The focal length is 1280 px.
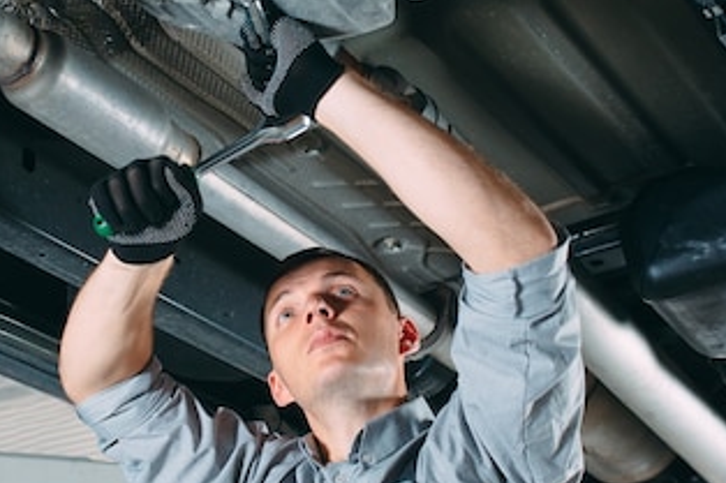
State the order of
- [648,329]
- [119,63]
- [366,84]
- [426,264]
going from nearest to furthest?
[366,84]
[119,63]
[426,264]
[648,329]

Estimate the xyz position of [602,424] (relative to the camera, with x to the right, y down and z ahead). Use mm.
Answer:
(555, 425, 3000)

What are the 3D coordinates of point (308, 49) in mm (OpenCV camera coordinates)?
(-59, -208, 1387)

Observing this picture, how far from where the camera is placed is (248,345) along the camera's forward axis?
7.03ft

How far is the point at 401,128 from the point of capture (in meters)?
1.44

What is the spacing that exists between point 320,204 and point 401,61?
0.96 ft

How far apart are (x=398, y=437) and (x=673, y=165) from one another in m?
0.79

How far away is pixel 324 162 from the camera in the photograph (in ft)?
6.43

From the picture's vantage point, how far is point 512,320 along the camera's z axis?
146 cm

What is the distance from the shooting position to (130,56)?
69.0 inches

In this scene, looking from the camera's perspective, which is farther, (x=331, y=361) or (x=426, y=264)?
(x=426, y=264)

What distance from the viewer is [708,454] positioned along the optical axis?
9.43ft

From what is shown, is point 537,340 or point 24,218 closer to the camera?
point 537,340

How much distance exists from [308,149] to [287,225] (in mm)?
133

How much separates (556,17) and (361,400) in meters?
0.61

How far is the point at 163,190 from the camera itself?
1.52m

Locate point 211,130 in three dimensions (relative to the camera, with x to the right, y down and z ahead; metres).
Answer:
(-0.22, -0.16, 1.87)

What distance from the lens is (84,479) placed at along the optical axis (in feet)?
8.01

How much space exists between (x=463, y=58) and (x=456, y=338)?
0.54 metres

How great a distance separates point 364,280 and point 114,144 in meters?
0.41

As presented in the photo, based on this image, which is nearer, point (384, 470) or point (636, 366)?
point (384, 470)

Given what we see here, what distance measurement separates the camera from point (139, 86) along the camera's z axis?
1.66 metres

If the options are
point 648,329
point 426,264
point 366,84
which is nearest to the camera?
point 366,84
